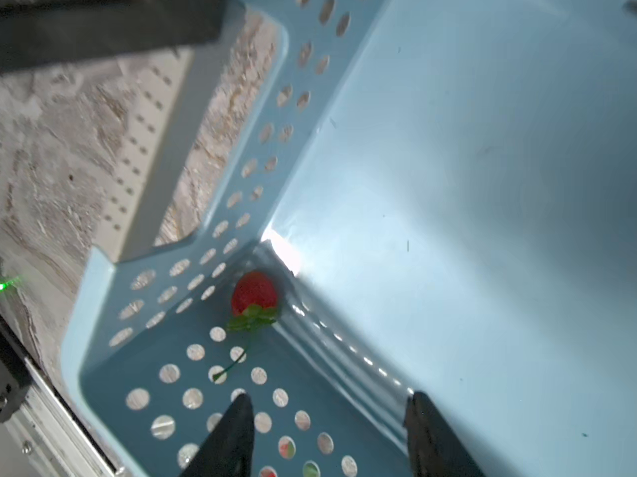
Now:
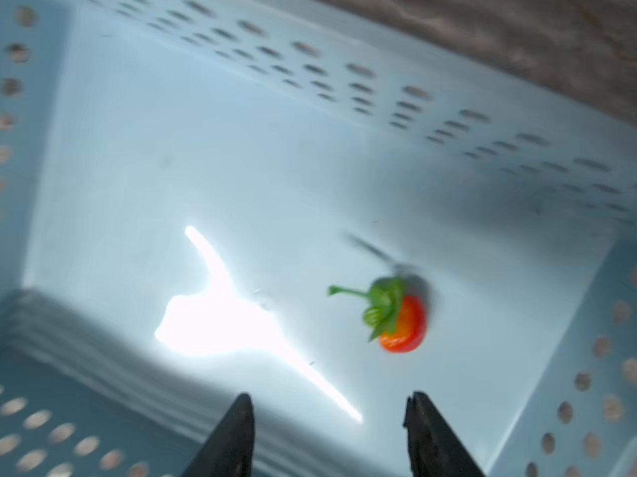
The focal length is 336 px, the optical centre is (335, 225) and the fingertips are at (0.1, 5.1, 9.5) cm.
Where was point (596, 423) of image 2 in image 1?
out of view
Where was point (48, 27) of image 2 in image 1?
out of view
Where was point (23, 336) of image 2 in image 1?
[241, 282]
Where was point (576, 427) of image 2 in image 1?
out of view
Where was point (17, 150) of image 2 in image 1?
[314, 97]
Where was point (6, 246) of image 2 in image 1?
[266, 196]
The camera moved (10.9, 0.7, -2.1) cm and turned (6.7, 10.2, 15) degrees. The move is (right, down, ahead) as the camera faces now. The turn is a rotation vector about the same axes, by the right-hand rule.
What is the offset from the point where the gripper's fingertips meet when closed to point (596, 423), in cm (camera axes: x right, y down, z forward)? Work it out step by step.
In image 1: out of view, so can't triangulate
Depth by eye: about 12.2 cm
Right of the camera: about 9.6 cm
Down from the camera: about 6.7 cm
From the fingertips = (right, down, depth) - fingertips = (9.6, 6.7, 12.2) - (0.1, 5.1, 9.5) = (9.5, 1.6, 2.7) cm
Would the fingertips close on that exact spot? no
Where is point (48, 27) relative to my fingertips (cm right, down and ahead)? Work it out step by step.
In image 1: out of view, so can't triangulate
Depth by eye: about 15.4 cm
Right of the camera: about -13.2 cm
Down from the camera: about -8.5 cm
From the fingertips = (right, down, depth) - fingertips = (-13.2, -8.5, 15.4) - (0.1, 5.1, 9.5) = (-13.3, -13.6, 5.9) cm
Would the fingertips close on that exact spot? no
